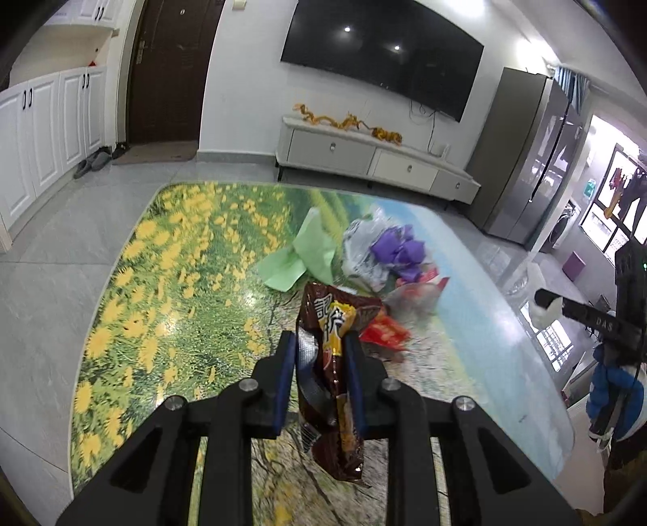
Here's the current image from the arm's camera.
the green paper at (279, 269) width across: 46 mm
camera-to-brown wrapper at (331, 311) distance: 120 mm
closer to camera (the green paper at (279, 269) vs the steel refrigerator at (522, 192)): the green paper
